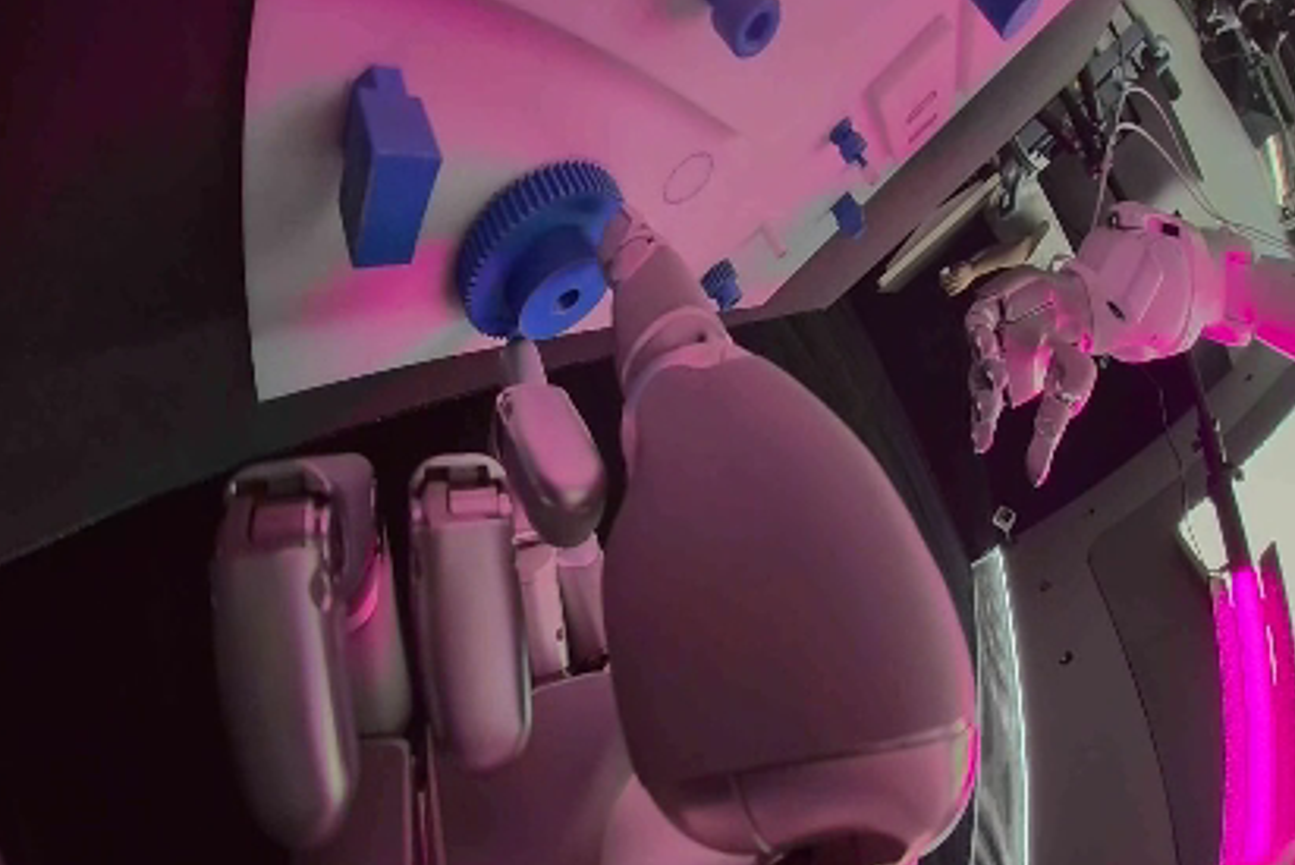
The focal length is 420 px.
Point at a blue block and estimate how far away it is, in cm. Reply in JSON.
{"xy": [388, 177], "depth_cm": 5.6}
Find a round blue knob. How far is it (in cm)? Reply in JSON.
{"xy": [746, 14], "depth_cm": 6.6}
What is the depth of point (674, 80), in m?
0.092
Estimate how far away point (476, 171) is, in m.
0.096
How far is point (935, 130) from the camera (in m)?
0.238
